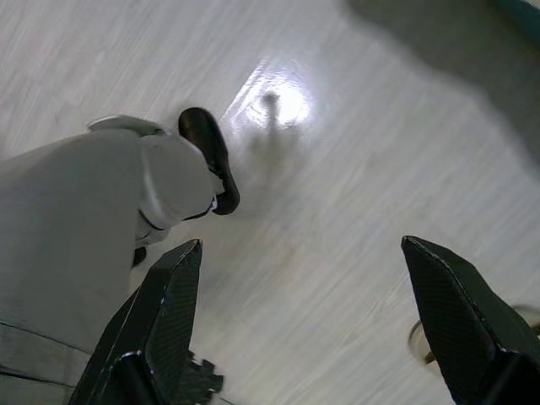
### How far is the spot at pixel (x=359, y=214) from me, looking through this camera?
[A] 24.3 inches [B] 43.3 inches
A

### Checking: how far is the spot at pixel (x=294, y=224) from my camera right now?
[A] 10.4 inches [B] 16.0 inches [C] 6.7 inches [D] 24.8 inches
D

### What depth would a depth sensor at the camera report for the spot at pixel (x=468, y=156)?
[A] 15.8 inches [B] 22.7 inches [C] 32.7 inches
B

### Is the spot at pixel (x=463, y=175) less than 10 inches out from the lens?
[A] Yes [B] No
B

